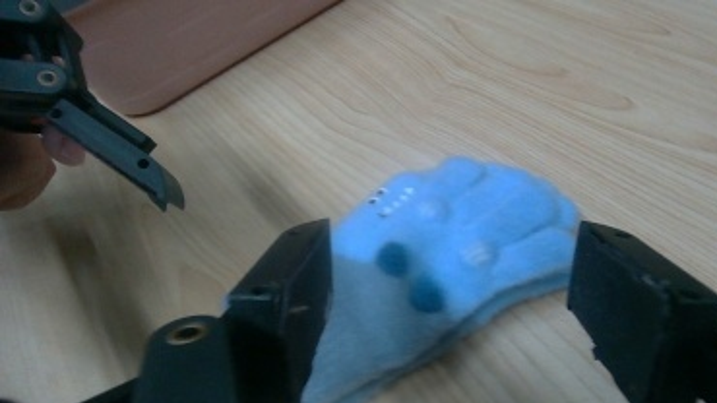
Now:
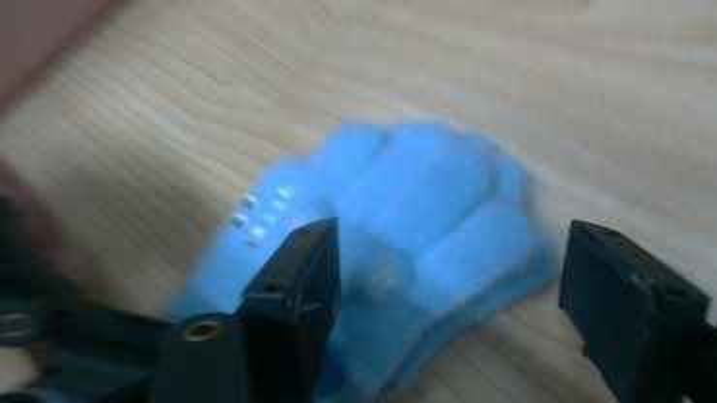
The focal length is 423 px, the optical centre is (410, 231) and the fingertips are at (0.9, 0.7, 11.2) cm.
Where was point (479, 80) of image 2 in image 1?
[548, 145]
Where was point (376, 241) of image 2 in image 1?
[475, 233]
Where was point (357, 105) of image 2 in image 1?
[458, 145]
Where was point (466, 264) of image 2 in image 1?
[532, 259]
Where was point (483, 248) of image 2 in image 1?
[544, 252]
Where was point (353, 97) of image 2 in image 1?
[455, 139]
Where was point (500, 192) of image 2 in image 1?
[561, 221]
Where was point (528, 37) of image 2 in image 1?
[585, 124]
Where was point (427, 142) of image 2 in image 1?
[514, 178]
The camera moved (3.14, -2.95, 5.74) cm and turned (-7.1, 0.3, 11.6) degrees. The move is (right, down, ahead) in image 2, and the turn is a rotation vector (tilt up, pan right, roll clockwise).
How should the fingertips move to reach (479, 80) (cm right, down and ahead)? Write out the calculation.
Match in image 1: (548, 145)
Lens distortion: small
Corrected for the turn = (548, 145) rotated by (7.1, -0.3, -11.6) degrees = (525, 62)
Disparity in x = 525 - 479 = 46 px
Pixels from centre = 525 - 410 = 115 px
Depth = (focal length * move right - pixels from centre * move ahead) / disparity = (423 * 3.14 - 115 * 5.74) / 46 = (1328.22 - 660.1) / 46 = 668.12 / 46 = 14.5 cm
Right of the camera = (x - centre x) * depth / focal length = (479 - 410) * 14.5 / 423 = 2.4 cm
Down from the camera = (y - centre y) * depth / focal length = (80 - 231) * 14.5 / 423 = -5.2 cm
From the fingertips = (right, down, depth) - fingertips = (2.4, -5.2, 14.5) - (0.9, 0.7, 11.2) = (1.5, -5.9, 3.3) cm
Between the fingers? no
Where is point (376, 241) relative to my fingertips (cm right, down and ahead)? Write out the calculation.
Match in image 1: (475, 233)
Lens distortion: small
Corrected for the turn = (475, 233) rotated by (7.1, -0.3, -11.6) degrees = (467, 168)
Disparity in x = 467 - 376 = 91 px
Pixels from centre = 467 - 410 = 57 px
Depth = (focal length * move right - pixels from centre * move ahead) / disparity = (423 * 3.14 - 57 * 5.74) / 91 = (1328.22 - 327.18) / 91 = 1001.04 / 91 = 11.0 cm
Right of the camera = (x - centre x) * depth / focal length = (376 - 410) * 11.0 / 423 = -0.9 cm
Down from the camera = (y - centre y) * depth / focal length = (241 - 231) * 11.0 / 423 = 0.3 cm
From the fingertips = (right, down, depth) - fingertips = (-0.9, 0.3, 11.0) - (0.9, 0.7, 11.2) = (-1.8, -0.4, -0.2) cm
Between the fingers? yes
